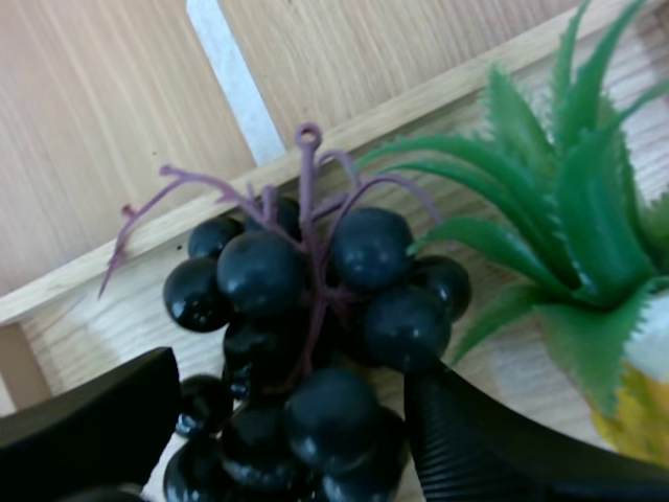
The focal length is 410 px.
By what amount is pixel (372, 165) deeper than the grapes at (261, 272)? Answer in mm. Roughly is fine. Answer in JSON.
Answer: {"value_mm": 41}
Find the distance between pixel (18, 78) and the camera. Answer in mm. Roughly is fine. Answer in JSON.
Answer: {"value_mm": 163}
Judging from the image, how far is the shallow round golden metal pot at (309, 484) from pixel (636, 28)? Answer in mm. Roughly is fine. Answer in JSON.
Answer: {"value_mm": null}
